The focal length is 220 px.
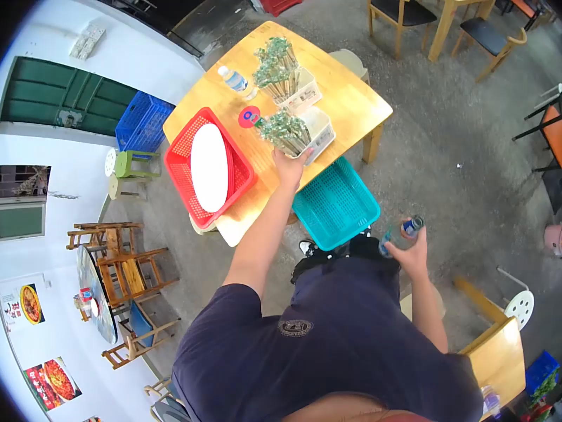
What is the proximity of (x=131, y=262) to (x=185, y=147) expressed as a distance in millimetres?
1482

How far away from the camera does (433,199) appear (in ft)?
4.02

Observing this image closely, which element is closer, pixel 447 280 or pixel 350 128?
pixel 350 128

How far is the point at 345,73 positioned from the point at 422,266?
677 millimetres

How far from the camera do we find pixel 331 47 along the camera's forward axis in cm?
137.1

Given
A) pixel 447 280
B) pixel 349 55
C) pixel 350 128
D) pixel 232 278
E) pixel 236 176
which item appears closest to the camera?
pixel 232 278

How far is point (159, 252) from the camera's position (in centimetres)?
201.6

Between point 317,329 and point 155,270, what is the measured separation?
2.12 meters

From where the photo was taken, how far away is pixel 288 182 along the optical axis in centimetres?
53.3

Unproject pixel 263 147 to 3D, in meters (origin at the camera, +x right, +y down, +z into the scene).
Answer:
(-0.066, -0.232, 0.775)

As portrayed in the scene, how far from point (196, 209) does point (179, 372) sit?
2.189 ft

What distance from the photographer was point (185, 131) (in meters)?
0.77

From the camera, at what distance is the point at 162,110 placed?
1.71 meters

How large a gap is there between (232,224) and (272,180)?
224 millimetres

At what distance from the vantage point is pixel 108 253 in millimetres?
1794

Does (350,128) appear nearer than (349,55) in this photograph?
Yes

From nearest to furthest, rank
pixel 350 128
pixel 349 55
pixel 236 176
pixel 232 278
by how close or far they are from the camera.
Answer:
pixel 232 278 → pixel 350 128 → pixel 236 176 → pixel 349 55

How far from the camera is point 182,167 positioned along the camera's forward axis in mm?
813

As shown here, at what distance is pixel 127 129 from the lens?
5.764ft

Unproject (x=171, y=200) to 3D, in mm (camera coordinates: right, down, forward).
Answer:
(-1071, -110, 1939)

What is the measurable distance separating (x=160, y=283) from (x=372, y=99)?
238.7cm

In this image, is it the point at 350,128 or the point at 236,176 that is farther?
the point at 236,176

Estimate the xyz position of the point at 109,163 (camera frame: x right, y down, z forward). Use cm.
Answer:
(-187.0, -52.8, 176.5)
